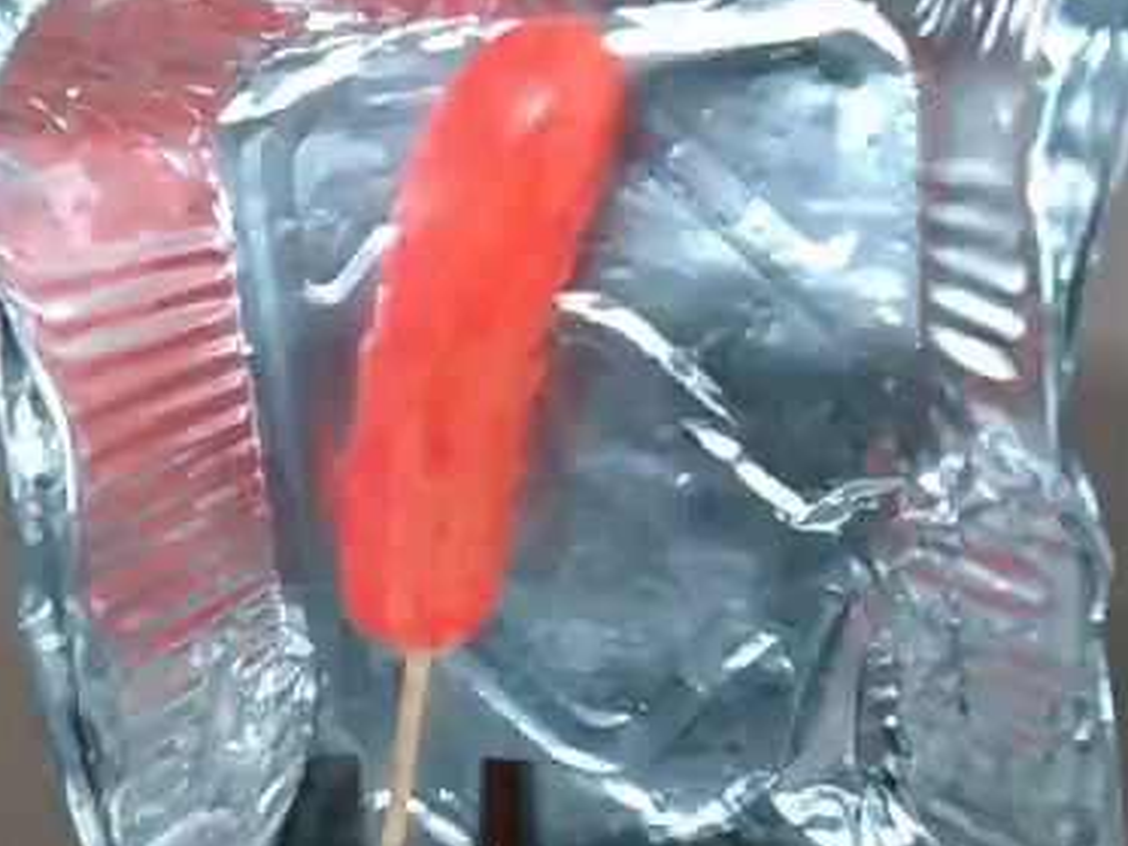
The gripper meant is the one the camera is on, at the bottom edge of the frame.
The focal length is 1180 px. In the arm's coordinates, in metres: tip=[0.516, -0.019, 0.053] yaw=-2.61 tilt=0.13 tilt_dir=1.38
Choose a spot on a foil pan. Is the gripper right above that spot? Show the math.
Foil pan: at (996, 759)
Where the gripper would land: (458, 695)
Gap right in the picture ≈ 0.079 m
Gap up in the picture ≈ 0.004 m
Picture right, in the arm's axes = (cos(yaw), sin(yaw)) = (cos(-2.61), sin(-2.61)) = (-0.862, -0.507)
Picture up, in the arm's axes = (-sin(yaw), cos(yaw)) = (0.507, -0.862)
Move = gap right × picture right + gap up × picture up = 0.079 × (-0.862, -0.507) + 0.004 × (0.507, -0.862) = (-0.066, -0.044) m
New position = tip + move = (0.516, -0.019) + (-0.066, -0.044) = (0.450, -0.063) m
Distance to move = √((-0.066)² + (-0.044)²) = 0.079 m
Lined up (within 0.02 m)? 0.079 ≥ 0.02, so no
